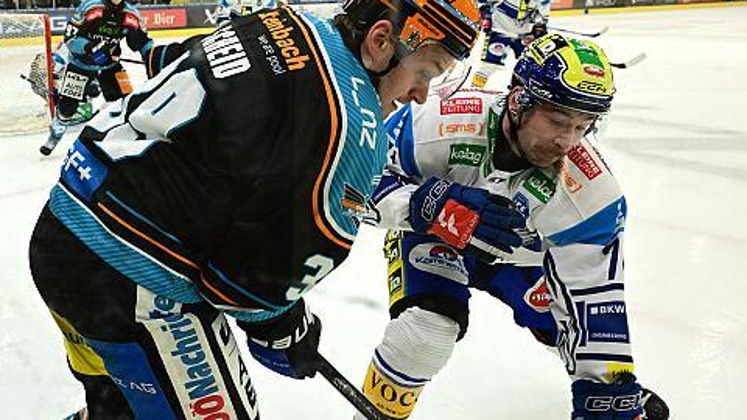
(1) Camera-to-spot at (326,101) range? Use feet.
Solution: 8.5
(2) Say how much deeper the blue hockey helmet at (565,75) sits than the orange hockey helmet at (417,0). Use feet.
Solution: 1.9
(3) Would you say the spot at (224,111) lies more than 5.4 ft from where the camera is?
Solution: Yes.
(4) What distance separates the spot at (338,126) from the camera? Use feet.
Solution: 8.5
(5) How far is the spot at (344,187) from where the picture was taken? Use feet.
Solution: 8.7
(6) If I drew a straight line from the orange hockey helmet at (417,0) to the spot at (224,111), how long would it be? Use feet.
Solution: 1.6
